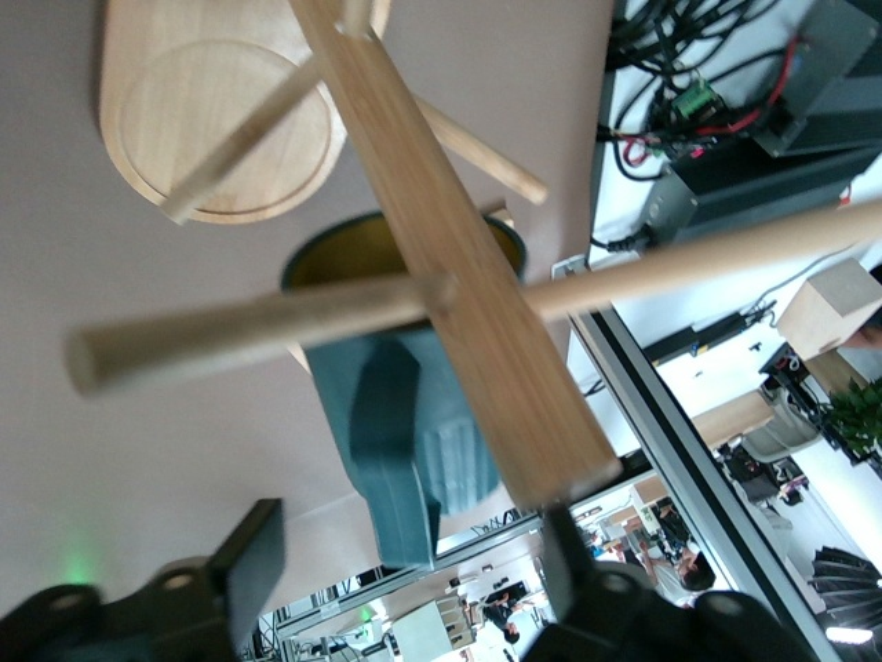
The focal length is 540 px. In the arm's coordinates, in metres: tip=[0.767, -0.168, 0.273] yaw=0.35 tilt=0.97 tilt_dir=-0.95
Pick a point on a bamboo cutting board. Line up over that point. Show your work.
Bamboo cutting board: at (190, 65)
Spot straight below the gripper: (411, 539)
Gap right in the picture ≈ -0.025 m
Gap up in the picture ≈ 0.013 m
Picture right, in the arm's axes = (cos(yaw), sin(yaw)) = (cos(0.35), sin(0.35)) = (0.939, 0.343)
Picture up, in the arm's axes = (-sin(yaw), cos(yaw)) = (-0.343, 0.939)
Move = gap right · picture right + gap up · picture up = -0.025 · (0.939, 0.343) + 0.013 · (-0.343, 0.939) = (-0.028, 0.004) m
New position = tip + move = (0.767, -0.168) + (-0.028, 0.004) = (0.739, -0.164) m
Length of the move = √((-0.028)² + 0.004²) = 0.028 m
Lined up to begin with (within 0.02 m)? 0.028 ≥ 0.02, so no
